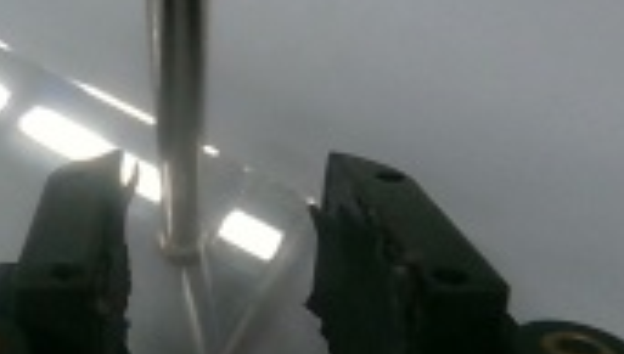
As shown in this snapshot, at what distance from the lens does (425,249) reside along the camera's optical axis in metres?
0.081

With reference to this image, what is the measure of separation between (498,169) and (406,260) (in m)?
0.064

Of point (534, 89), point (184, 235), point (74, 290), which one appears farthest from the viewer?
point (534, 89)

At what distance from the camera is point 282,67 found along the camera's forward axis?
0.476 ft

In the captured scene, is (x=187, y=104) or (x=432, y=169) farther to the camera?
(x=432, y=169)

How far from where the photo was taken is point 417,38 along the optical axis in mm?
151

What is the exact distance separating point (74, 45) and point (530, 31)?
0.272 feet

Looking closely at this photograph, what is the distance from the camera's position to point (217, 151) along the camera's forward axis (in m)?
0.136

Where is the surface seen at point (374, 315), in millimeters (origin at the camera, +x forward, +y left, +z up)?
(84, -6, -14)

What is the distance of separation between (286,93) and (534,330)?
0.076 metres

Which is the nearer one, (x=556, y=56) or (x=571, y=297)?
(x=571, y=297)

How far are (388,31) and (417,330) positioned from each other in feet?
0.282

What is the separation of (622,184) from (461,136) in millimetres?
26

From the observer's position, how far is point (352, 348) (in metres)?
0.090

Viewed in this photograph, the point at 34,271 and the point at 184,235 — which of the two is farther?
the point at 184,235

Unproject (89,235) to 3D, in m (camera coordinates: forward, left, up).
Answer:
(0.080, 0.023, -0.006)

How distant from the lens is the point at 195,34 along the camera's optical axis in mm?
73

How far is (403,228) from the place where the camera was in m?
0.085

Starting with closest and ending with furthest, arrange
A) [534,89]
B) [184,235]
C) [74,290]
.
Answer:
1. [74,290]
2. [184,235]
3. [534,89]

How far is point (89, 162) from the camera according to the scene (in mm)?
97

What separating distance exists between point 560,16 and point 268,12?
5.2 centimetres

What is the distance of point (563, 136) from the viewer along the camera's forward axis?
0.144m

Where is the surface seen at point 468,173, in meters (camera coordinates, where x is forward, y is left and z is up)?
(0.139, -0.025, 0.001)
